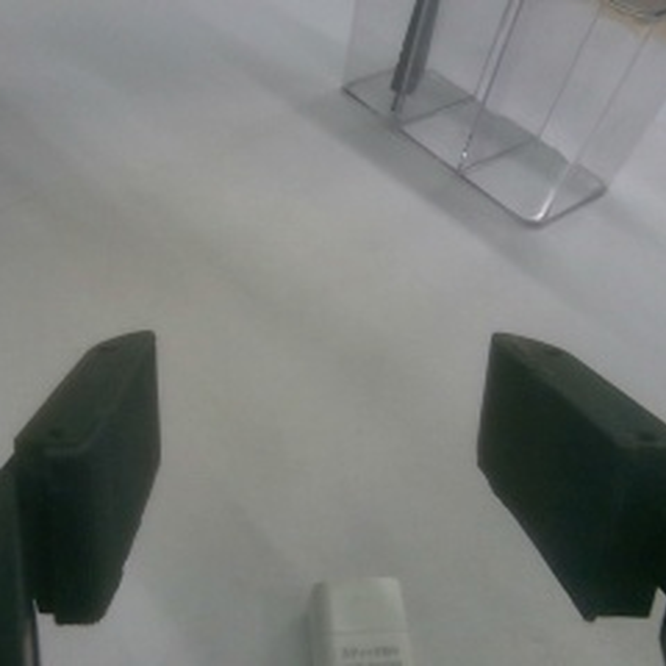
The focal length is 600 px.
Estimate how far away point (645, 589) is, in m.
0.073
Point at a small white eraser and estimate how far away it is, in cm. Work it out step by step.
Location: (359, 628)
Edges: (309, 621), (406, 621)
Size in pixels = 406 - 309 = 97 px
True size ~ 2.1 cm
Depth = focal length * true size / size in pixels = 600 * 2.1 / 97 = 13.0 cm
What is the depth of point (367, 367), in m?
0.198
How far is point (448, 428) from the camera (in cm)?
18.6
